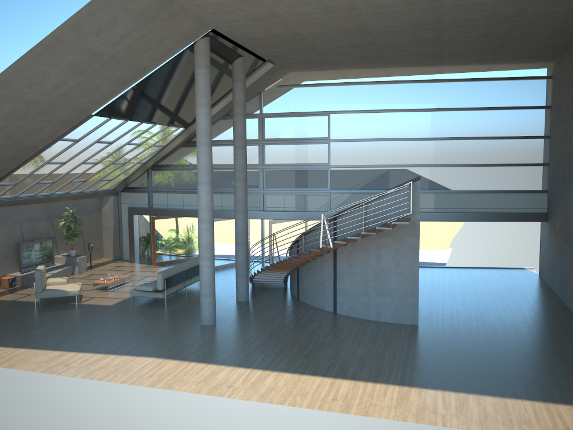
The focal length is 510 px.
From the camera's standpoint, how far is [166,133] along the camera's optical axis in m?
17.3

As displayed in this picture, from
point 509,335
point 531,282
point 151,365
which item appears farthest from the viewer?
point 531,282

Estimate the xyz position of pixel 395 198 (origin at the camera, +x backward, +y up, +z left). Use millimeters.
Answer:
(-12396, 391, -2639)

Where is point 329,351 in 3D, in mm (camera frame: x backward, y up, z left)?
(-10862, -2873, -917)

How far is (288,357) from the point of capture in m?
10.5

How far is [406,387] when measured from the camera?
9.07 m

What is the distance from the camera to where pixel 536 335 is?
11.8 meters

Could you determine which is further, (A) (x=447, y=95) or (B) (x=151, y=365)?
(A) (x=447, y=95)

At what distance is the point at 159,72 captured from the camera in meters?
12.6

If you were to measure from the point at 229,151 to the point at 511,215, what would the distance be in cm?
1001

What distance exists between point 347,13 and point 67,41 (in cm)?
565

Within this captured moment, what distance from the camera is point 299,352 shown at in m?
10.8

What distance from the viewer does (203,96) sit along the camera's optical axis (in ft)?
39.9

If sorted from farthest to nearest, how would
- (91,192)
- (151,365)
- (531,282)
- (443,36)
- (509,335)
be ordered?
(91,192), (531,282), (443,36), (509,335), (151,365)

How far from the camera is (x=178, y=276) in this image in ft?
50.1

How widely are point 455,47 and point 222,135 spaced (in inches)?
340

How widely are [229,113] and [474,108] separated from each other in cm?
851

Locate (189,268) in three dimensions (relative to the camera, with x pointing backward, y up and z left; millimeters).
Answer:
(-16021, -1663, 3037)

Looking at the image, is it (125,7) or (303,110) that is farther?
(303,110)

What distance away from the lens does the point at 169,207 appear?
20147mm

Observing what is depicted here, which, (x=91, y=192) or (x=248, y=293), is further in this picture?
(x=91, y=192)

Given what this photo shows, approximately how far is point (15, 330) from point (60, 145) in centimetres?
492

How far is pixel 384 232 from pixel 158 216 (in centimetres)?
1060
